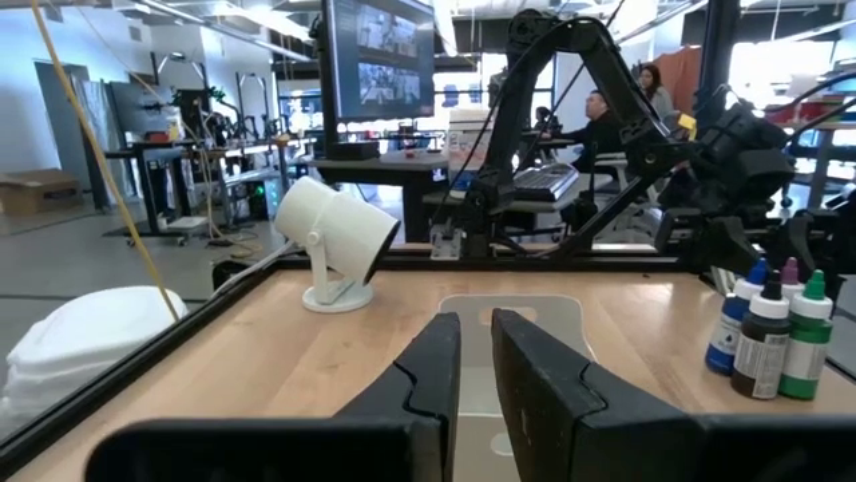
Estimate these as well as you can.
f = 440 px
- up or down in the image to move the gripper away from the bottle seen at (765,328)?
- Up
- to avoid bumping into the bottle, should the gripper go left or right?
- Left
- As seen in the frame, on which horizontal side of the blue cap seen at (756,276) are the fingertips?
- Left
